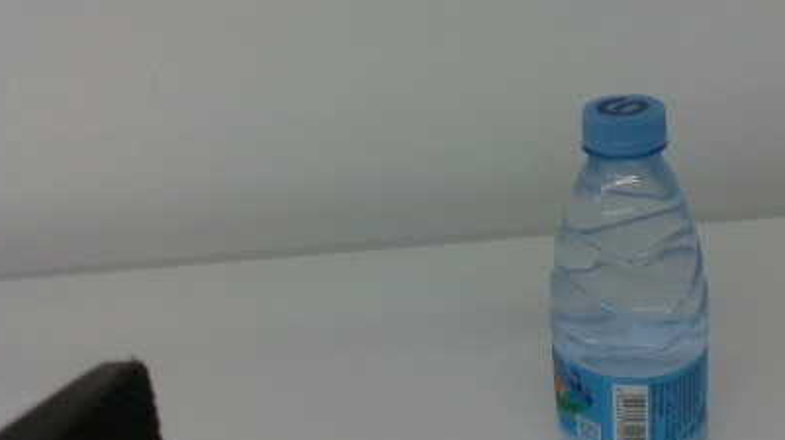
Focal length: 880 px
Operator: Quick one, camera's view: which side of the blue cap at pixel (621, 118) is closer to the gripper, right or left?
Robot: left
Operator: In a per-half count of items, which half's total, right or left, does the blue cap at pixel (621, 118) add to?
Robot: right
